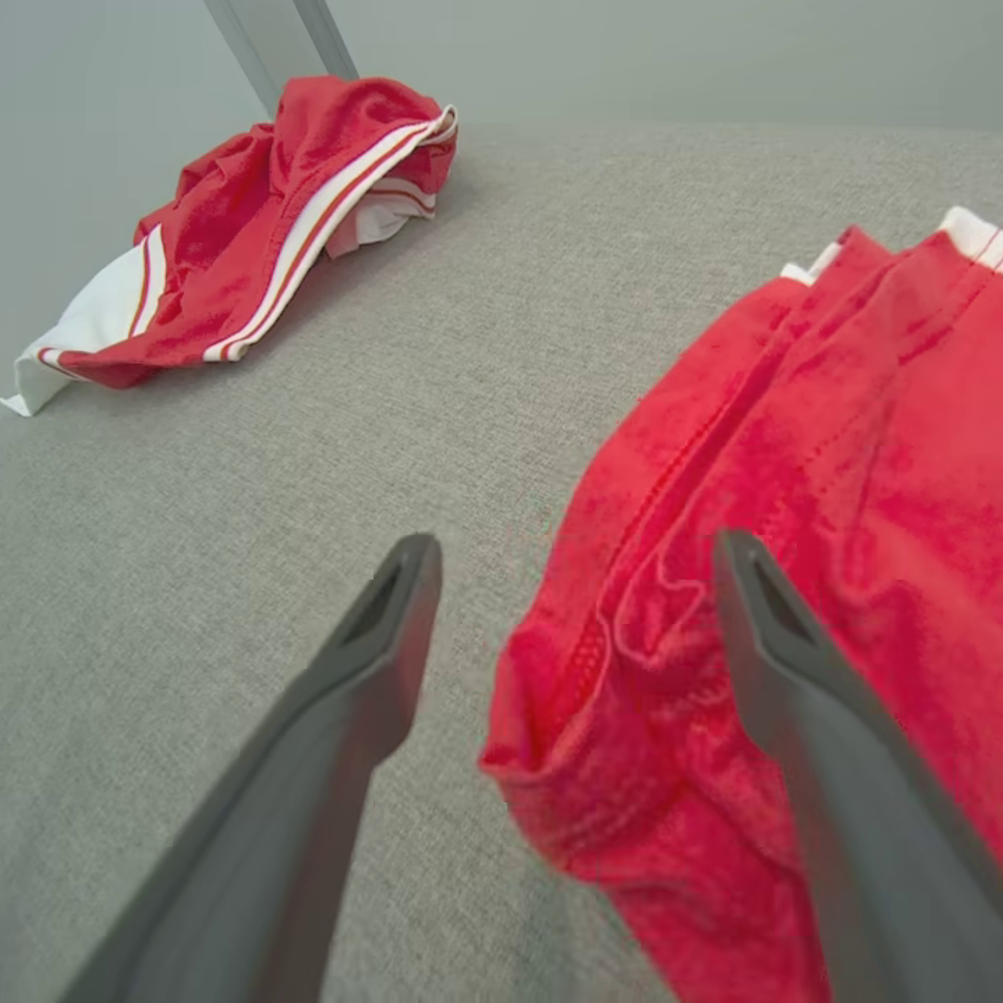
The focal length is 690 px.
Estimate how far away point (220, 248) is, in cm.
36.9
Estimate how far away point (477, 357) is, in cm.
26.1
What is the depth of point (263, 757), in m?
0.070
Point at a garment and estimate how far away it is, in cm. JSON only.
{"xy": [307, 185], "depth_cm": 29.7}
